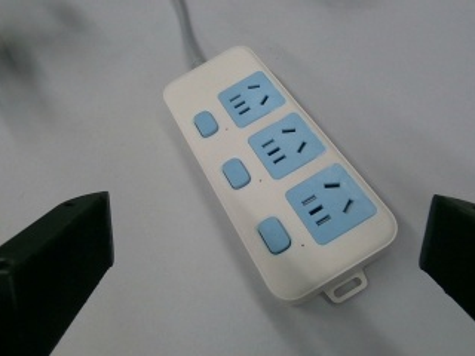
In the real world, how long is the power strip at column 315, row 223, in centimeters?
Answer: About 17.4 centimeters
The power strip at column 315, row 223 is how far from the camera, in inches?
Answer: About 6.4 inches
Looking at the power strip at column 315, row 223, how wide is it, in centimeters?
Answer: About 6.8 centimeters
